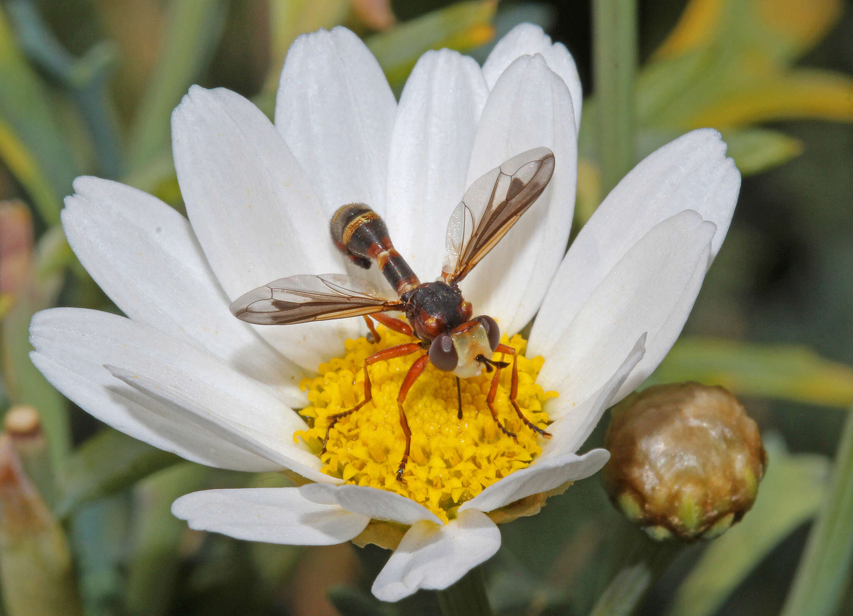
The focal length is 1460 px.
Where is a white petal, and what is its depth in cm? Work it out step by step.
Position in the image: (170, 385)
Edge pixels: (32, 321), (332, 480)
Span in pixels = √((332 − 32)² + (480 − 321)²) = 340 px
True span ≈ 1.4 cm
Depth = focal length × true span / span in pixels = 1460 × 1.4 / 340 = 6.0 cm
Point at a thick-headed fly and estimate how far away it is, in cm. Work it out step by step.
Position in the image: (415, 298)
Edge pixels: (249, 322), (551, 173)
Span in pixels = √((551 − 249)² + (322 − 173)²) = 337 px
True span ≈ 1.5 cm
Depth = focal length × true span / span in pixels = 1460 × 1.5 / 337 = 6.5 cm
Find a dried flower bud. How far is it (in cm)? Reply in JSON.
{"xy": [682, 460], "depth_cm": 5.8}
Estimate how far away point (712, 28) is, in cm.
8.7
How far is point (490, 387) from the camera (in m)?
0.066
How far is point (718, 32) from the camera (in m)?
0.086
